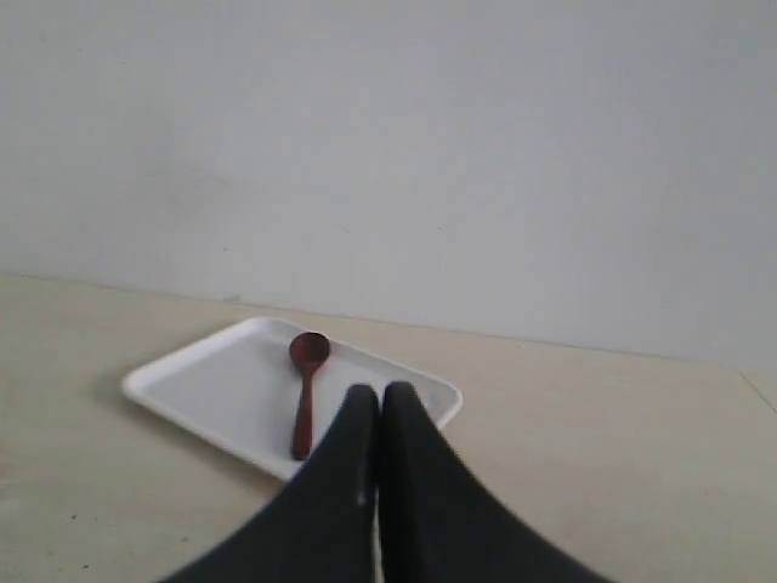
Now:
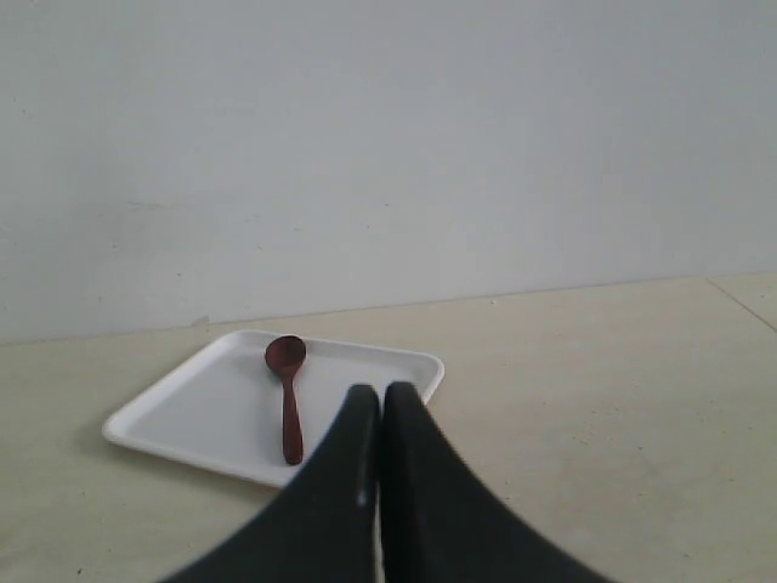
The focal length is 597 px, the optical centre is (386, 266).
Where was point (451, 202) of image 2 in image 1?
[502, 237]
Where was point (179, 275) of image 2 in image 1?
[222, 249]
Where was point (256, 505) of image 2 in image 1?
[259, 494]
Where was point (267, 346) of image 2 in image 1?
[293, 338]
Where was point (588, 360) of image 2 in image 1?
[609, 425]
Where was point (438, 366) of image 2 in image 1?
[457, 396]
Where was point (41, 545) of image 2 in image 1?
[42, 483]
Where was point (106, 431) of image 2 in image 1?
[123, 386]
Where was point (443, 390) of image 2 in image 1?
[460, 421]
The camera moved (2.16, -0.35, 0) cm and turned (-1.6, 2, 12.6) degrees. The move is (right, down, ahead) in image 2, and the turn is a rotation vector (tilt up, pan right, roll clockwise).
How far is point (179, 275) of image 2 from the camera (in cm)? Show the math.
In image 1: (222, 249)
Lens distortion: small
With the camera's turn undone = (222, 249) rotated by (1.6, -2, -12.6) degrees = (198, 271)
Shift in x = 198 - 179 = 19 px
Pixels from centre = 198 - 386 = -188 px
Depth = (focal length * move right - pixels from centre * move ahead) / shift = (597 * 2.16 - (-188) * 0) / 19 = (1289.52 - 0) / 19 = 1289.52 / 19 = 67.9 cm
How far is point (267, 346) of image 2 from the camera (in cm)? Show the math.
In image 1: (293, 338)
Lens distortion: small
With the camera's turn undone = (293, 338) rotated by (1.6, -2, -12.6) degrees = (288, 342)
Shift in x = 288 - 267 = 21 px
Pixels from centre = 288 - 386 = -98 px
Depth = (focal length * move right - pixels from centre * move ahead) / shift = (597 * 2.16 - (-98) * 0) / 21 = (1289.52 - 0) / 21 = 1289.52 / 21 = 61.4 cm
